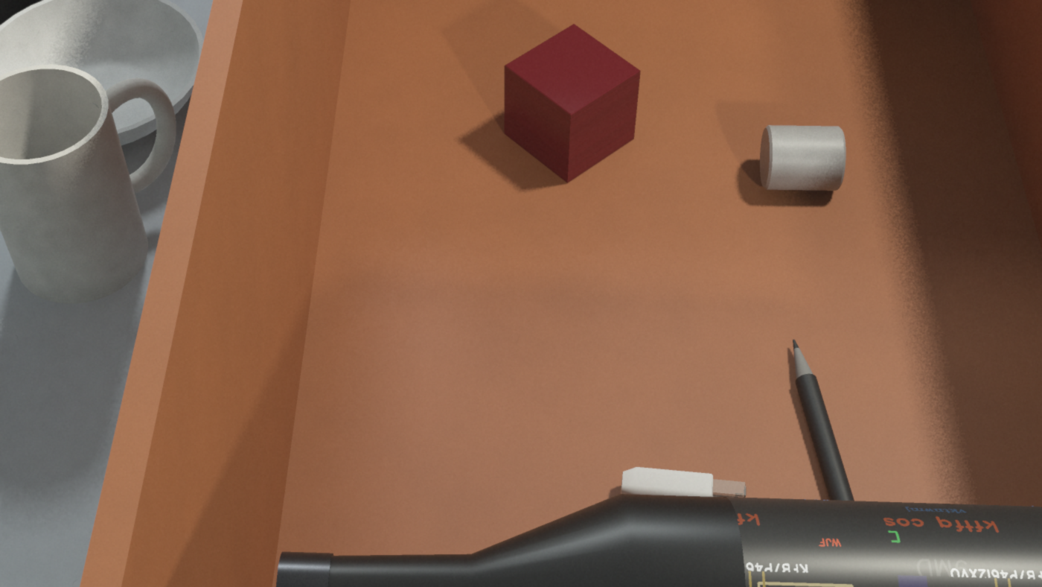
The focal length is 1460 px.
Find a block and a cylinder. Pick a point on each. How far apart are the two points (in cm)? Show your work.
Block: at (571, 102), depth: about 75.5 cm
Cylinder: at (802, 158), depth: about 76.2 cm
Offset in the image plane: about 12.4 cm
Depth offset = 76.2 - 75.5 = 0.7 cm
Total distance = sqrt(offset in the image plane^2 + depth offset^2) = sqrt(12.4^2 + 0.7^2) = 12.4 cm
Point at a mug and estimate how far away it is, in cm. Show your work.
Pixel: (77, 188)
Edge pixels: (88, 74), (88, 301)
Size in the image = 301 - 74 = 227 px
Physical size: about 11.5 cm
Distance from the camera = focal length * physical size / size in the image = 1460 * 11.5 / 227 = 74.0 cm
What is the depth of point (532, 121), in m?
0.78
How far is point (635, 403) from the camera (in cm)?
69.7
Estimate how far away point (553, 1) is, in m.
0.89
